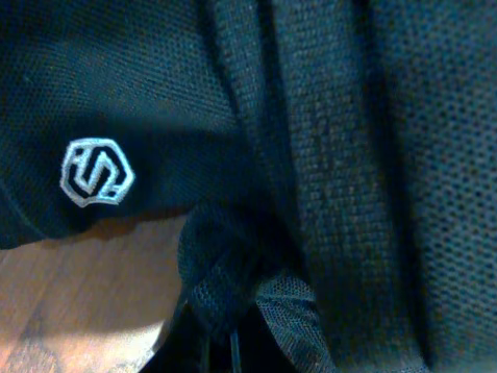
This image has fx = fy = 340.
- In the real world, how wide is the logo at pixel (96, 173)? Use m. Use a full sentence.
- The estimated width of the logo at pixel (96, 173) is 0.016 m.
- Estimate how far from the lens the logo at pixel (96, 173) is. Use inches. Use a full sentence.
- The camera sees the logo at pixel (96, 173) at a depth of 3.1 in.
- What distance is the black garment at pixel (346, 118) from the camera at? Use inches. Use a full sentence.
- The range from the camera to the black garment at pixel (346, 118) is 2.2 in.
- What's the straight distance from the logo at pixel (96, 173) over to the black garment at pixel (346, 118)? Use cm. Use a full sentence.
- The segment joining the logo at pixel (96, 173) and the black garment at pixel (346, 118) has a length of 5.5 cm.
